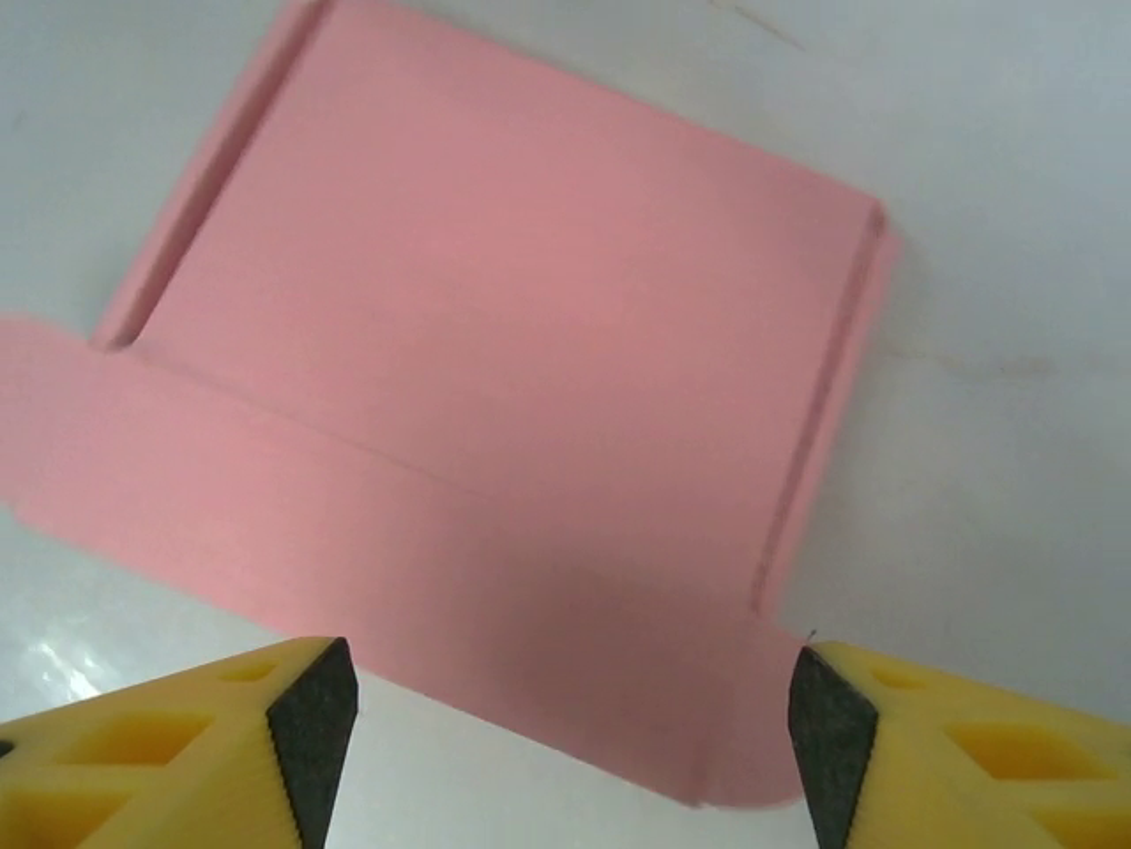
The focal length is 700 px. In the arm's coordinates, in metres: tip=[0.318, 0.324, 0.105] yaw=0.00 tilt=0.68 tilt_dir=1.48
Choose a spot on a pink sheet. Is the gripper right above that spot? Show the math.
Pink sheet: at (536, 266)
Spot straight below the gripper: (545, 623)
Offset right in the picture: about -0.005 m
Offset up in the picture: about 0.081 m
Picture right, in the arm's axes = (cos(yaw), sin(yaw)) = (cos(0.00), sin(0.00)) = (1.000, 0.000)
Picture up, in the arm's axes = (-sin(yaw), cos(yaw)) = (0.000, 1.000)
Move = offset right * picture right + offset up * picture up = -0.005 * (1.000, 0.000) + 0.081 * (0.000, 1.000) = (-0.005, 0.081) m
Goal = tip + move = (0.318, 0.324) + (-0.005, 0.081) = (0.313, 0.405) m
Distance to move = sqrt((-0.005)^2 + 0.081^2) = 0.081 m
Lined up (within 0.02 m)? 0.081 >= 0.02, so no
